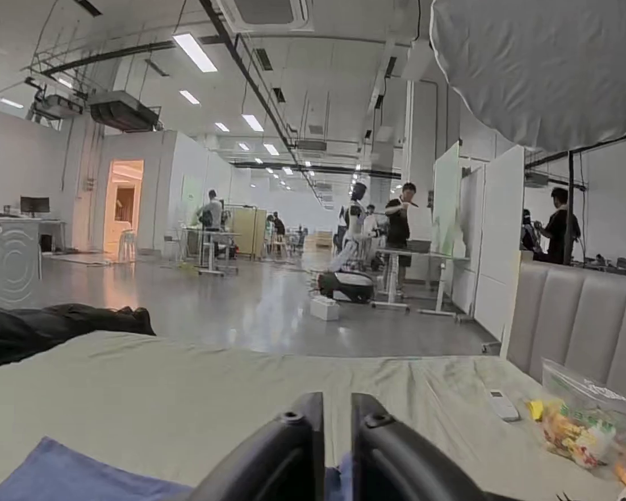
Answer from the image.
1. how far away is pixel x=99, y=119 from the camera in this shot
Use a full sentence.
Relative to the camera, pixel x=99, y=119 sits at a depth of 585 centimetres.
2. distance camera pixel x=190, y=70
Use a full sentence.
The distance from the camera to pixel x=190, y=70 is 633 centimetres.
3. pixel x=216, y=101 further than 500 centimetres from cam
Return a boolean.
true
4. Which is farther away in this picture, pixel x=278, y=454 or pixel x=352, y=158? Use a full sentence.
Of the pair pixel x=278, y=454 and pixel x=352, y=158, the one farther out is pixel x=352, y=158.
